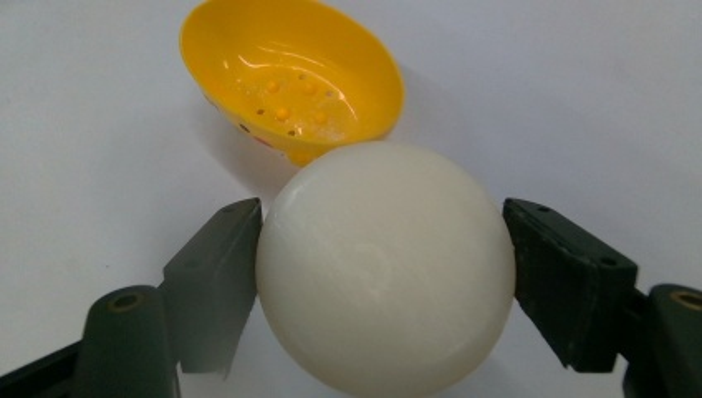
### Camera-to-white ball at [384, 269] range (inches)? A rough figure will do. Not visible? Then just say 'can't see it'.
3 inches

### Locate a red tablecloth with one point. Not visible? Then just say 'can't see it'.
can't see it

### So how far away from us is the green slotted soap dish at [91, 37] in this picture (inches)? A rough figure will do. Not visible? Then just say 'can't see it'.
can't see it

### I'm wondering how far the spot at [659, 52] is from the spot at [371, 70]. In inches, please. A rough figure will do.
7 inches

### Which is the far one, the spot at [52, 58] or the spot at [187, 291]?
the spot at [52, 58]

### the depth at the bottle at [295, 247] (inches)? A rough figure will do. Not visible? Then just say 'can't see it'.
can't see it

